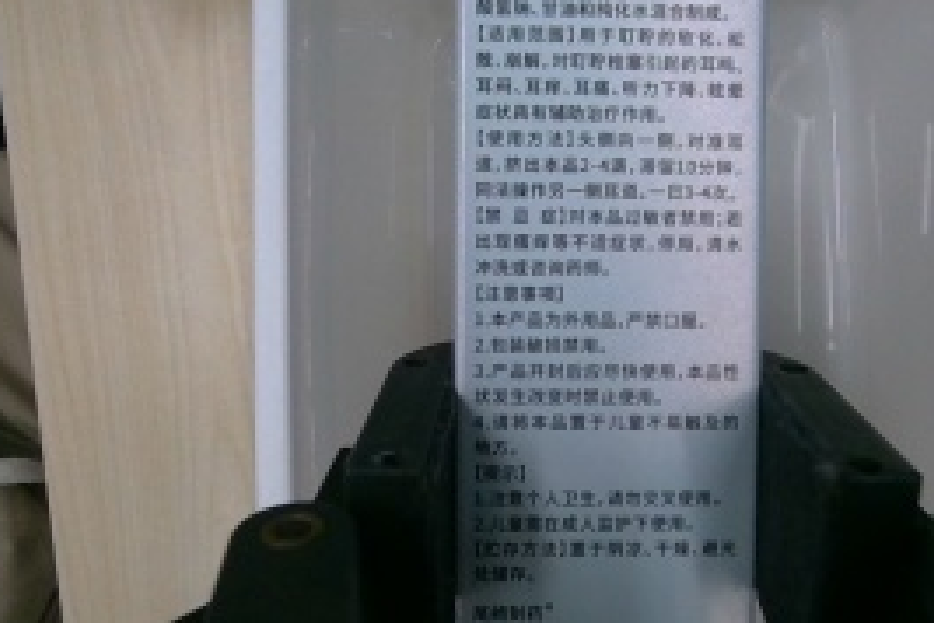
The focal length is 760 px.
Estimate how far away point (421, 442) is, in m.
0.078
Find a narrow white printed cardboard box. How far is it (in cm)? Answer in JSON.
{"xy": [603, 243], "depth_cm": 9.1}
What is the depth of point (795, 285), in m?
0.280
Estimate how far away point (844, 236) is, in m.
0.279
